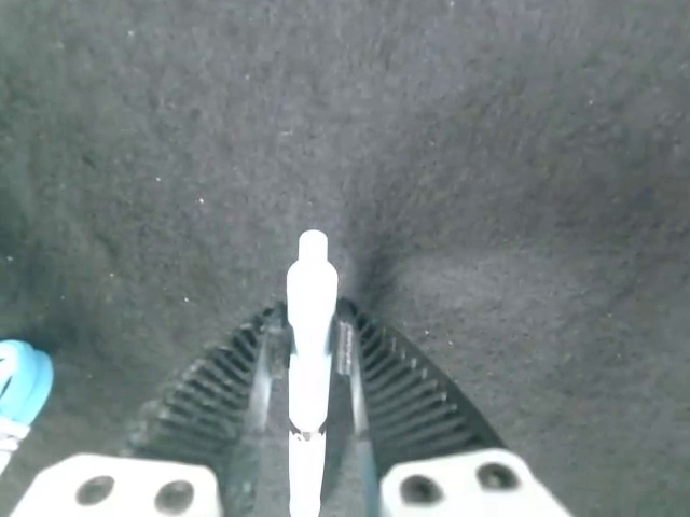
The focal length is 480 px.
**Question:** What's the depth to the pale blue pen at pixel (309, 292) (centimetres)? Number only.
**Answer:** 12.3

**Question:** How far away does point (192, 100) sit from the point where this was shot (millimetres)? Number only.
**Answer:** 121

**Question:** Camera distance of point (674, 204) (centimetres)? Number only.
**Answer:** 12.7

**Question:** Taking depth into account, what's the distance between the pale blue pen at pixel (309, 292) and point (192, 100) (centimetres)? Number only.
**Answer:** 5.6

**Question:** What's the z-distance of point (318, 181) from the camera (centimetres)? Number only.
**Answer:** 12.9

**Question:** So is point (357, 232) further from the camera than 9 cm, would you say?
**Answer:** yep

